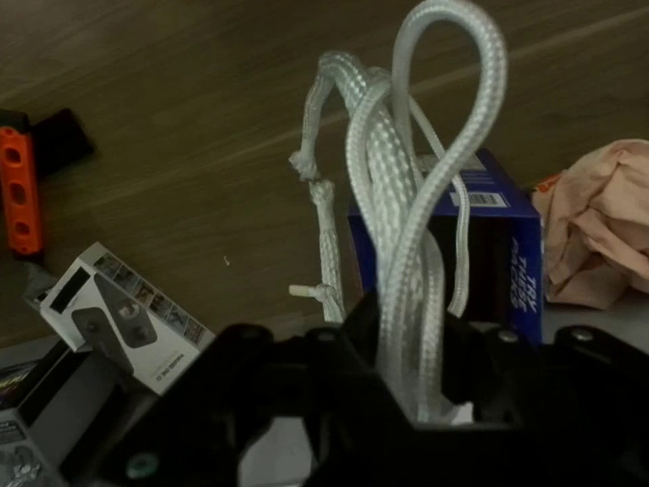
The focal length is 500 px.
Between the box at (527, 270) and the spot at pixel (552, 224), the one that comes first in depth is the box at (527, 270).
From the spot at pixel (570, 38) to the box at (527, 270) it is 280 mm.
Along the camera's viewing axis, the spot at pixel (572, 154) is 633 mm out.
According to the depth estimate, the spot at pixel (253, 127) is 636 mm from the camera.
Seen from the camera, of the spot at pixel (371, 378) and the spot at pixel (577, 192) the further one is the spot at pixel (577, 192).
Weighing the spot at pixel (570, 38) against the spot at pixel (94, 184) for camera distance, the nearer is the spot at pixel (570, 38).
